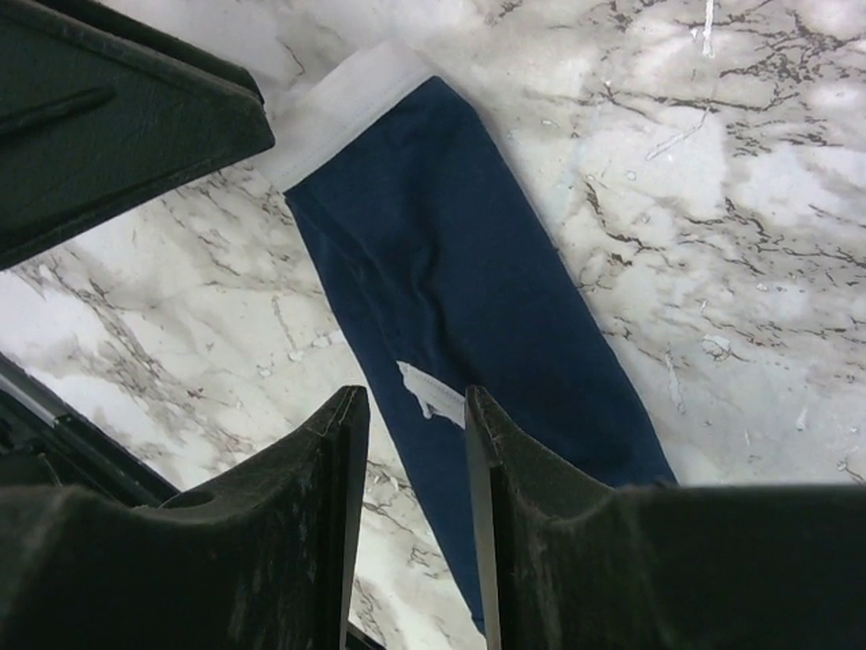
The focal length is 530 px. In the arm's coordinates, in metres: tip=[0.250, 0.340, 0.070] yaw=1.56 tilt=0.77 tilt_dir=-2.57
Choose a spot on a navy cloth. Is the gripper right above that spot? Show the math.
Navy cloth: pixel (447, 280)
Spot straight below the gripper: (474, 361)
Gap right in the image ≈ -0.010 m
Gap up in the image ≈ 0.027 m
Image right, in the arm's axes = (cos(yaw), sin(yaw)) = (cos(1.56), sin(1.56)) = (0.011, 1.000)
Image up, in the arm's axes = (-sin(yaw), cos(yaw)) = (-1.000, 0.011)
Move = gap right × image right + gap up × image up = -0.010 × (0.011, 1.000) + 0.027 × (-1.000, 0.011) = (-0.027, -0.010) m
Goal = tip + move = (0.250, 0.340) + (-0.027, -0.010) = (0.223, 0.330) m
Distance to move = √((-0.027)² + (-0.010)²) = 0.029 m
Lined up (within 0.02 m)? 0.029 ≥ 0.02, so no
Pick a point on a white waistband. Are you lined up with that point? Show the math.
White waistband: pixel (368, 84)
Spot straight below the gripper: (474, 361)
Gap right in the image ≈ -0.033 m
Gap up in the image ≈ 0.090 m
Image right, in the arm's axes = (cos(yaw), sin(yaw)) = (cos(1.56), sin(1.56)) = (0.011, 1.000)
Image up, in the arm's axes = (-sin(yaw), cos(yaw)) = (-1.000, 0.011)
Move = gap right × image right + gap up × image up = -0.033 × (0.011, 1.000) + 0.090 × (-1.000, 0.011) = (-0.090, -0.032) m
Goal = tip + move = (0.250, 0.340) + (-0.090, -0.032) = (0.160, 0.308) m
Distance to move = √((-0.090)² + (-0.032)²) = 0.096 m
Lined up (within 0.02 m)? 0.096 ≥ 0.02, so no
